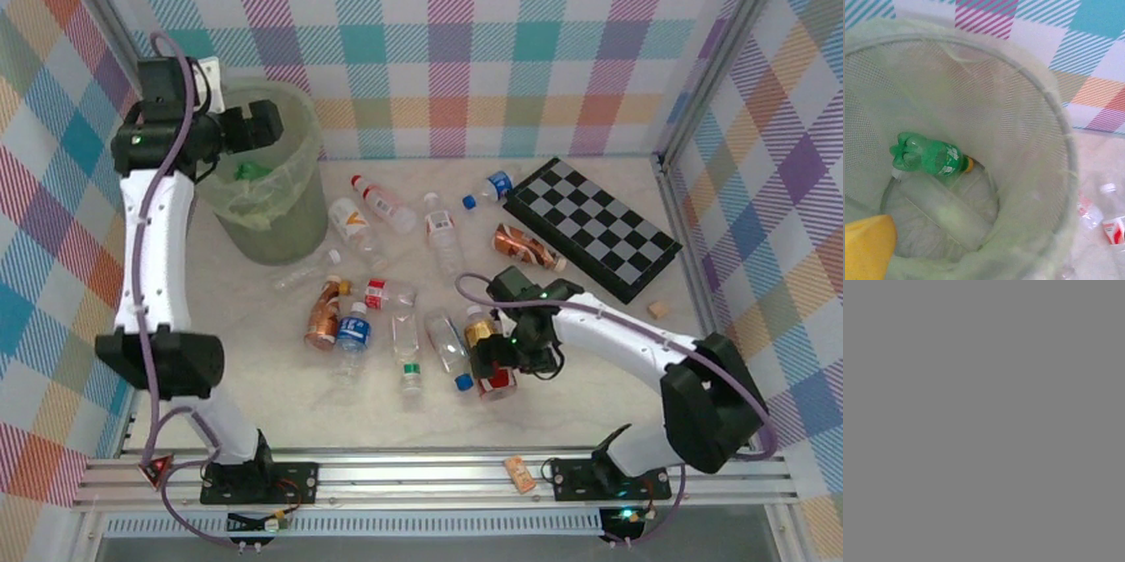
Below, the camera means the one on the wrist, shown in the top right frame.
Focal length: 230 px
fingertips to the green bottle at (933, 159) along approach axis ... 261mm
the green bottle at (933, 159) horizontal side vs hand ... left
